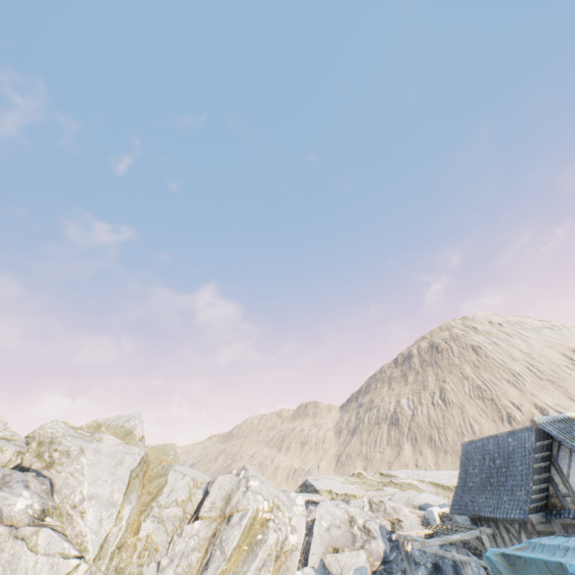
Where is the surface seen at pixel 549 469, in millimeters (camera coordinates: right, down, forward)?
(9842, 6837, 10805)

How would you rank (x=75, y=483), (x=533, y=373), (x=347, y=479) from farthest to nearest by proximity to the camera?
(x=533, y=373) → (x=347, y=479) → (x=75, y=483)

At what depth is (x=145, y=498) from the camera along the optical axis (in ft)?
61.9

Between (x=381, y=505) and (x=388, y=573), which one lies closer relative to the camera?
(x=388, y=573)

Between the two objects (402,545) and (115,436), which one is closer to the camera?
(402,545)

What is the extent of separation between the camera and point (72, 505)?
50.7 feet

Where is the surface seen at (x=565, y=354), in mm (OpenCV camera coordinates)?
(67643, 16282, 69938)

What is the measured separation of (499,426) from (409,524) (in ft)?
168

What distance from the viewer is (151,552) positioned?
15.9 metres

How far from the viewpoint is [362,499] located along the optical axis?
87.2 feet

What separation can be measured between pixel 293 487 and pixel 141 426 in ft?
212

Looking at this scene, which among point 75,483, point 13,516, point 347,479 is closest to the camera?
point 13,516

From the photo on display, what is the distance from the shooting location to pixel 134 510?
56.5 ft

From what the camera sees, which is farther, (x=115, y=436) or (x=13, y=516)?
(x=115, y=436)

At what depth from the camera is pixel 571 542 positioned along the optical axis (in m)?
8.63

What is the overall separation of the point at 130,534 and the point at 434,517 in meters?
18.9

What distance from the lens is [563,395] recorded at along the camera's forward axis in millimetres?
57594

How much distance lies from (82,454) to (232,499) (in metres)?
9.77

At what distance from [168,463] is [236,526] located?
12.7 metres

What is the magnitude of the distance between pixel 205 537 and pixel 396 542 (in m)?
11.9

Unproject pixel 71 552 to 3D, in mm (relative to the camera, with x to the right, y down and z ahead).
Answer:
(-10252, 12554, 13641)

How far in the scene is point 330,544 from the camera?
57.6ft

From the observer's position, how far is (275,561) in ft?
52.6
